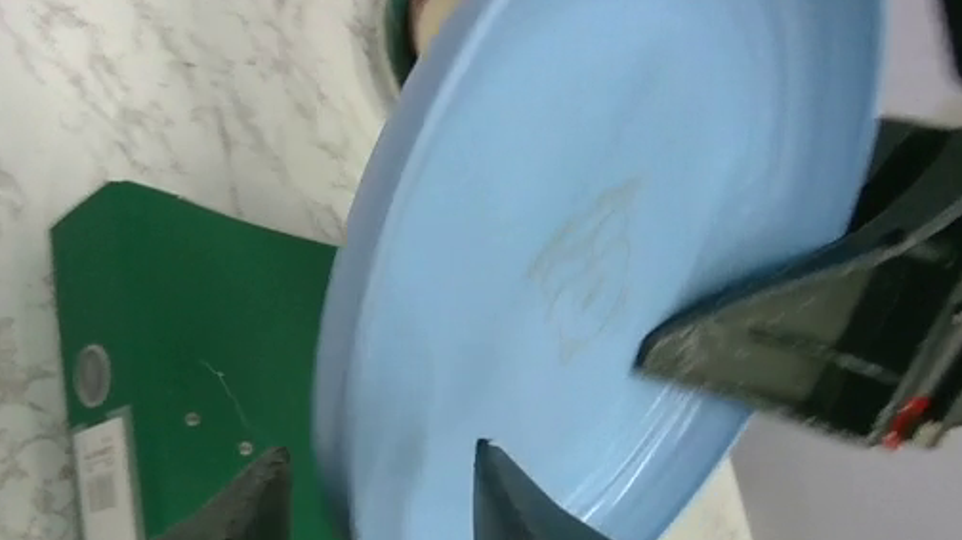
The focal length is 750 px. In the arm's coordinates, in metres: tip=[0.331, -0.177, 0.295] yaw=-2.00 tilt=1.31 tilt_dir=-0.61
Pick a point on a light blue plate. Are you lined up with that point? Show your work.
Light blue plate: pixel (634, 123)
Spot straight below the gripper: (368, 469)
Gap right in the image ≈ 0.051 m
Gap up in the image ≈ 0.085 m
Image right, in the arm's axes = (cos(yaw), sin(yaw)) = (cos(-2.00), sin(-2.00)) = (-0.416, -0.909)
Image up, in the arm's axes = (-sin(yaw), cos(yaw)) = (0.909, -0.416)
Move = gap right · image right + gap up · image up = 0.051 · (-0.416, -0.909) + 0.085 · (0.909, -0.416) = (0.056, -0.082) m
Goal = tip + move = (0.331, -0.177) + (0.056, -0.082) = (0.387, -0.259) m
Distance to move = √(0.056² + (-0.082)²) = 0.099 m
Lined up (within 0.02 m)? 0.099 ≥ 0.02, so no
